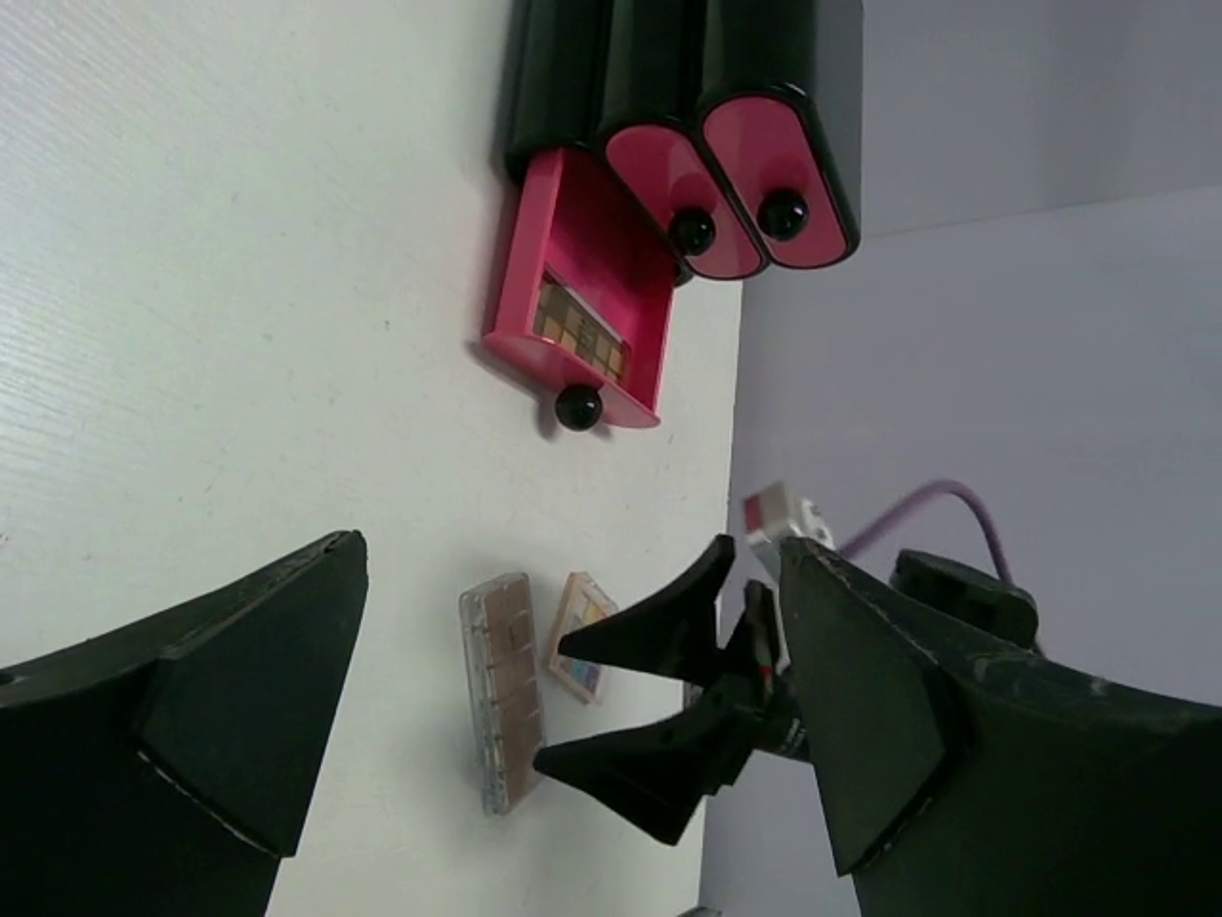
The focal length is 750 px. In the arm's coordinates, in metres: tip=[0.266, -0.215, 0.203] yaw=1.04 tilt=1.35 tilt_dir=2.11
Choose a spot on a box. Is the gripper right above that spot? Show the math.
Box: pixel (650, 77)
Where the gripper would land: (36, 555)
Error right in the picture ≈ 0.209 m
Error up in the picture ≈ 0.257 m
Picture right, in the arm's axes = (cos(yaw), sin(yaw)) = (cos(1.04), sin(1.04)) = (0.506, 0.862)
Picture up, in the arm's axes = (-sin(yaw), cos(yaw)) = (-0.862, 0.506)
Move = error right × picture right + error up × picture up = 0.209 × (0.506, 0.862) + 0.257 × (-0.862, 0.506) = (-0.116, 0.310) m
New position = tip + move = (0.266, -0.215) + (-0.116, 0.310) = (0.150, 0.095) m
Distance to move = √((-0.116)² + 0.310²) = 0.331 m
Lined up (within 0.02 m)? 0.331 ≥ 0.02, so no
